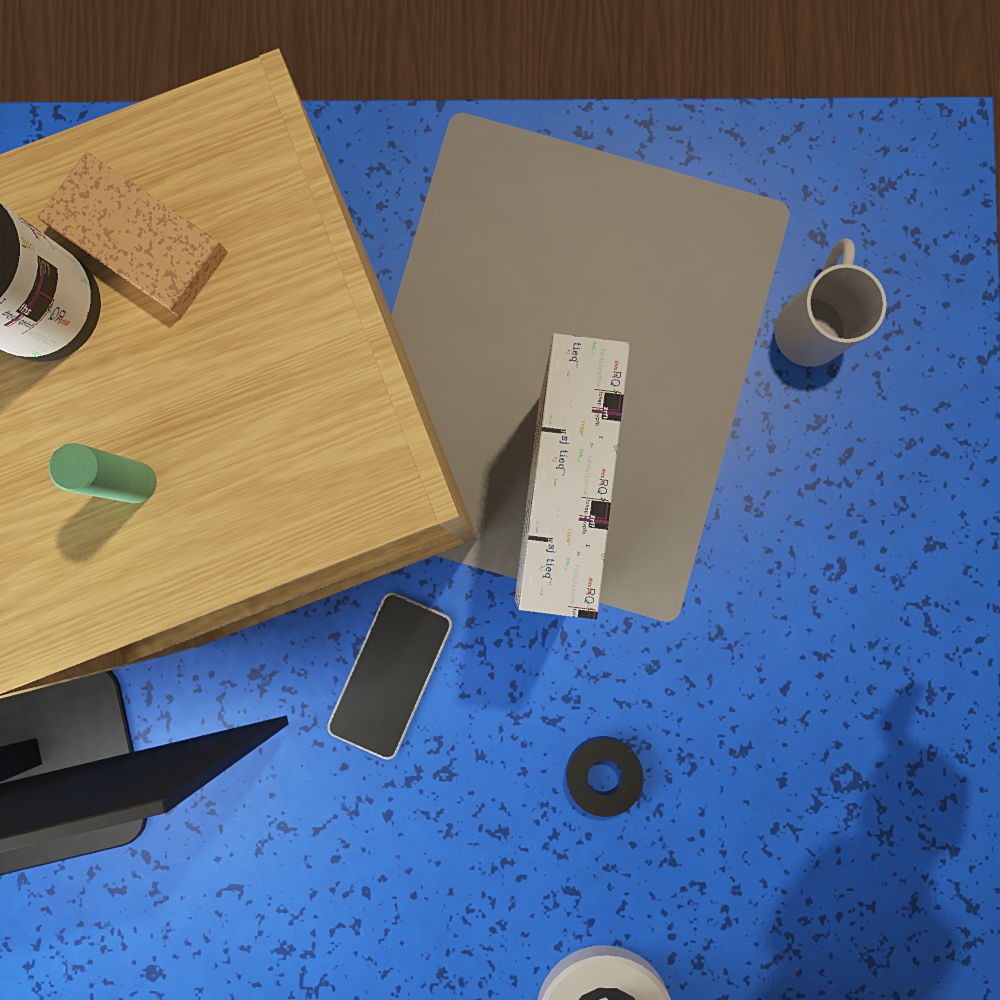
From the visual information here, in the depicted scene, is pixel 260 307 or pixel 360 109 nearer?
pixel 260 307

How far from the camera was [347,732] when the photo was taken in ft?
3.316

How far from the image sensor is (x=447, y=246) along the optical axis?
1.048 m

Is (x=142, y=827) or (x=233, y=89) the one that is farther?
(x=142, y=827)

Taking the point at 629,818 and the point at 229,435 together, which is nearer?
the point at 229,435

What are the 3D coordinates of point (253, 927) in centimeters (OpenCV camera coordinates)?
(-22.9, 39.6, 100.8)

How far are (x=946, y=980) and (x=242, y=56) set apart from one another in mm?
1861

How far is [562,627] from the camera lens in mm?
1025

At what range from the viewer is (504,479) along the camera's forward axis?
1.033m

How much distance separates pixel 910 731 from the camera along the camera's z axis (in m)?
1.018

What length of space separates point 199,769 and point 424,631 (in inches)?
13.92

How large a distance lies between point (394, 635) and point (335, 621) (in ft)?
0.192

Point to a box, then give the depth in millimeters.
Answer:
(572, 477), 751 millimeters

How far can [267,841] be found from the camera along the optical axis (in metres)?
1.013

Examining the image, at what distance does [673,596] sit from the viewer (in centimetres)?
102.6

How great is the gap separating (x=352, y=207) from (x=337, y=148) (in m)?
0.060

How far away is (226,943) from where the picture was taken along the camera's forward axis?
100.7 centimetres

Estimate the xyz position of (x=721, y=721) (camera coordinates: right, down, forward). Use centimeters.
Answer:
(20.8, 20.8, 101.9)
